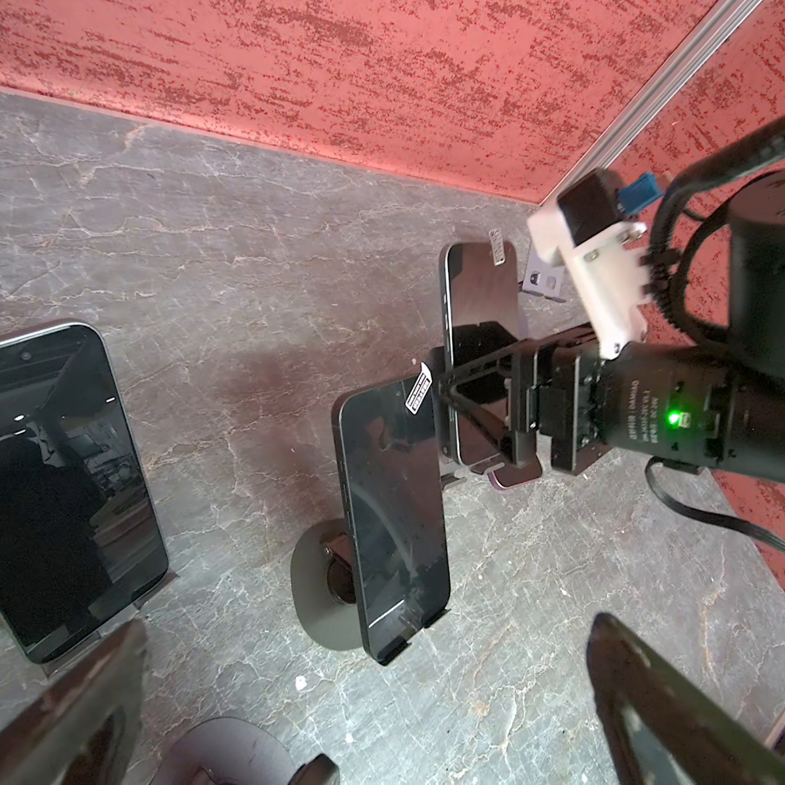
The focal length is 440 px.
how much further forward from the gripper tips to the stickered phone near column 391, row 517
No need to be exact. 5 in
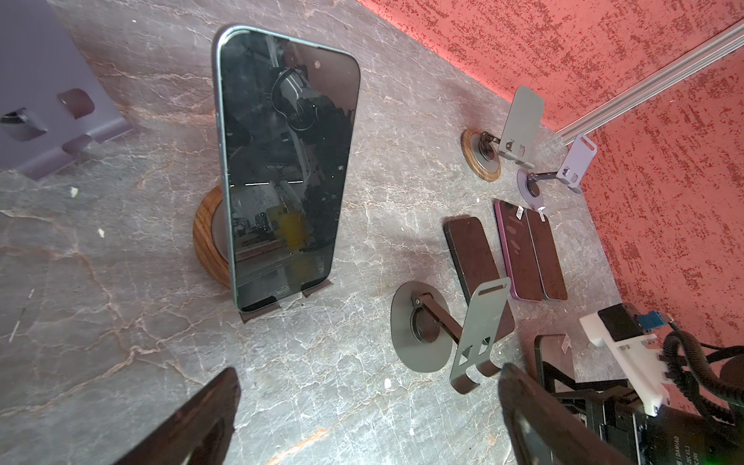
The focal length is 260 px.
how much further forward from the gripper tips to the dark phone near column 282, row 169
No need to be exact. 3 in
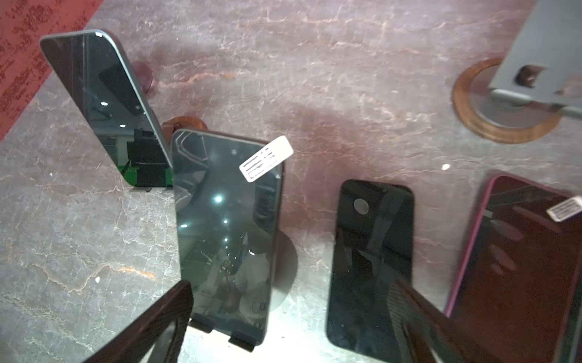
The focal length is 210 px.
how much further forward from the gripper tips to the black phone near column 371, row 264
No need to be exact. 3 in
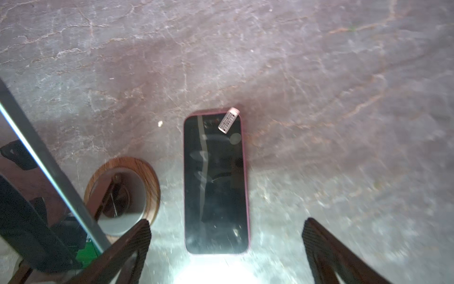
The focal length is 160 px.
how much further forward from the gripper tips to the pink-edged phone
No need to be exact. 3 in
